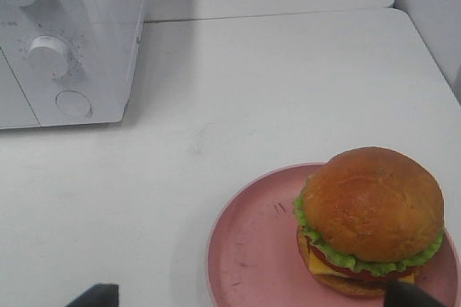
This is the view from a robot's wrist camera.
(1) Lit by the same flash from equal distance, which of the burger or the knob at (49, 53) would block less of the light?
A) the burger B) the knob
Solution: B)
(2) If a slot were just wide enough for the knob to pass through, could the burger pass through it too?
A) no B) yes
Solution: A)
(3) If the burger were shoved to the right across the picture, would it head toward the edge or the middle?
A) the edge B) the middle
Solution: A)
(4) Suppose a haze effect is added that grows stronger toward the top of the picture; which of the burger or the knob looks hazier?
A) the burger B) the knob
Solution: B)
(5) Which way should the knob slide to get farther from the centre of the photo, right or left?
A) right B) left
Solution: B)
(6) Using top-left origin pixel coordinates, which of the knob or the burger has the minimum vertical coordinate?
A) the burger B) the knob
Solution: B)
